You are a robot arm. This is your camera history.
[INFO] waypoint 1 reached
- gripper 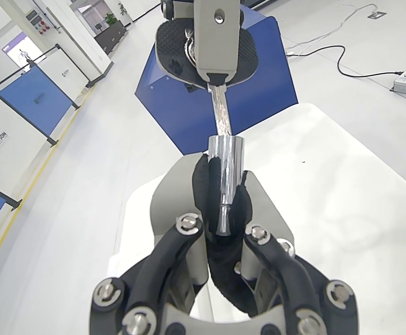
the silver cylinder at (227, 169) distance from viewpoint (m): 0.1
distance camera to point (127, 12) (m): 6.5
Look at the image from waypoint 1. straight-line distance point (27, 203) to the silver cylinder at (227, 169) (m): 3.6
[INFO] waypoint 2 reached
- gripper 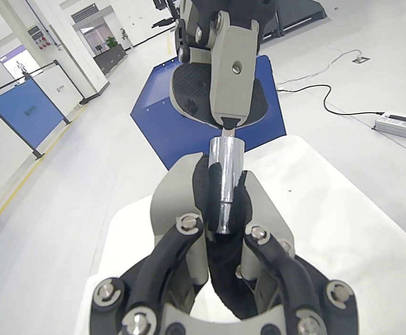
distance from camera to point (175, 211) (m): 0.1
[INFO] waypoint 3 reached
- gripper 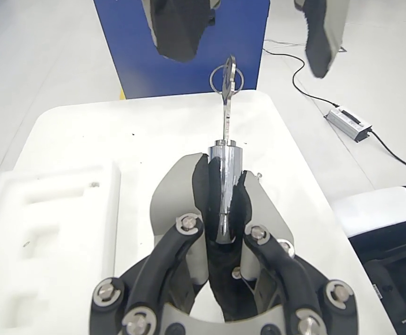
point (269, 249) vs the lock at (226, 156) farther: lock at (226, 156)
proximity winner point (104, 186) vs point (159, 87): point (104, 186)
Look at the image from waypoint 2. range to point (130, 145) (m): 2.7
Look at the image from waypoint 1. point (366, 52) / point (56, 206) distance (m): 3.1
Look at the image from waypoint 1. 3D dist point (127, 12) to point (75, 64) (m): 2.3
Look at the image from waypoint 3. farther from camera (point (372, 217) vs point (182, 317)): point (372, 217)
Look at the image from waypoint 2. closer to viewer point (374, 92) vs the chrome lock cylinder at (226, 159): chrome lock cylinder at (226, 159)
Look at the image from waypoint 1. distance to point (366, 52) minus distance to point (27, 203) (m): -1.3
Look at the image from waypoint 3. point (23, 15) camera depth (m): 2.8
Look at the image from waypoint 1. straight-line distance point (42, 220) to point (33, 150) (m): 1.8
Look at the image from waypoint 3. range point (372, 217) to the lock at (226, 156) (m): 0.7
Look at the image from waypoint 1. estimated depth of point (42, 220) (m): 2.3
